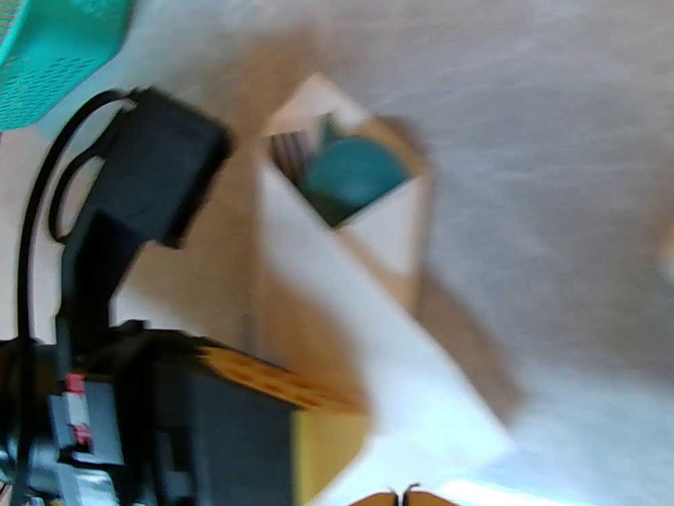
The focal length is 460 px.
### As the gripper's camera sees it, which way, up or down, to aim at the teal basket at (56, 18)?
up

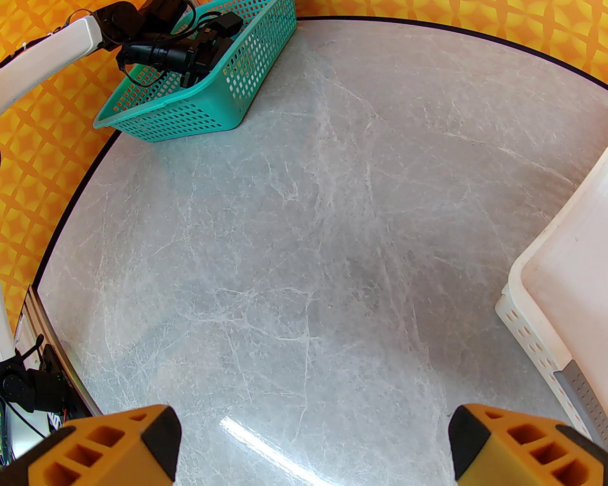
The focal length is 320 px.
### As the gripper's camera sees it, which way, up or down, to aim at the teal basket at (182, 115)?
up

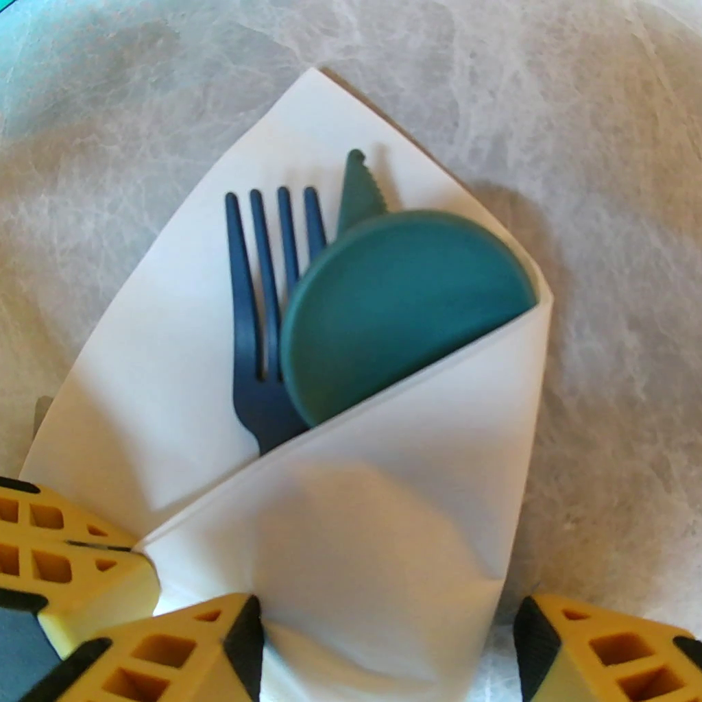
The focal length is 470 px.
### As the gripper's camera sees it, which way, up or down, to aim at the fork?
up

